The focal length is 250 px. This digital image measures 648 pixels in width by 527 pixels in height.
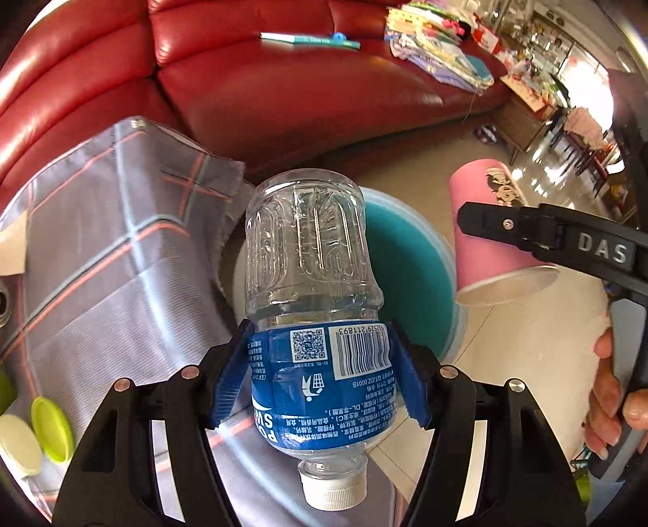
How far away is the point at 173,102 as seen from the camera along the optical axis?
1.186 feet

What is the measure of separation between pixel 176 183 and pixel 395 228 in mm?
306

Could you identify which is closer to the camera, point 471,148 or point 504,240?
point 504,240

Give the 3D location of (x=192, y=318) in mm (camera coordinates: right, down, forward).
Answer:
(-80, 35, 138)

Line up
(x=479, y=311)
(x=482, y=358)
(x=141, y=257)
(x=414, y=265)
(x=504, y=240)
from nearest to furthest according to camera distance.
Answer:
(x=504, y=240) < (x=141, y=257) < (x=414, y=265) < (x=482, y=358) < (x=479, y=311)

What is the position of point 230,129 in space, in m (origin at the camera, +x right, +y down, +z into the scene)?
(-0.146, -0.213, 0.344)

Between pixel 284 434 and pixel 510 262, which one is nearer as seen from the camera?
pixel 284 434

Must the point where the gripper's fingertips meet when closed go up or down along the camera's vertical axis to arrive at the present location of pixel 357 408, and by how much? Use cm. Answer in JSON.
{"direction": "down", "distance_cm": 1.8}

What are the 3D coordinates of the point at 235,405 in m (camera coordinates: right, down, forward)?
(-0.048, 0.082, 0.120)

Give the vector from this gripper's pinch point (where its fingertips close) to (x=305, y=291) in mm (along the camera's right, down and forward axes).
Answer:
(-6, -23, -31)

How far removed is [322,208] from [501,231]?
0.092m

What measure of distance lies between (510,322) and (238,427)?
0.990 meters

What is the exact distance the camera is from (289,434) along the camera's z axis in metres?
0.075

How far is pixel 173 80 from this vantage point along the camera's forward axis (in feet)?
1.374

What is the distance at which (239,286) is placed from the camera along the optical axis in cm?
20.6

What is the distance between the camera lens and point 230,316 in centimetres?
20.2

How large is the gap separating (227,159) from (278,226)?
0.965ft

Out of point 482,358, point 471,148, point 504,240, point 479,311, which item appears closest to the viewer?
point 504,240

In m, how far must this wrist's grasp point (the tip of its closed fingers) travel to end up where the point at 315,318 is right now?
0.037

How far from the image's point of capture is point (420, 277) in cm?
29.4

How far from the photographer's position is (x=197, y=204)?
0.333 m

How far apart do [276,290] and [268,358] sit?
2.9 centimetres

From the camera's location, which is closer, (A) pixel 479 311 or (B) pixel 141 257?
(B) pixel 141 257

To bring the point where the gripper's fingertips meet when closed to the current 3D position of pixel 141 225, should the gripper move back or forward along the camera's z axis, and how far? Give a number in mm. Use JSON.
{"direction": "forward", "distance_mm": 29}

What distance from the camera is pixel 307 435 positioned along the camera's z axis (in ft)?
0.241

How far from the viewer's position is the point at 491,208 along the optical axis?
4.15 inches

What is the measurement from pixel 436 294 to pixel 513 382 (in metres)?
0.219
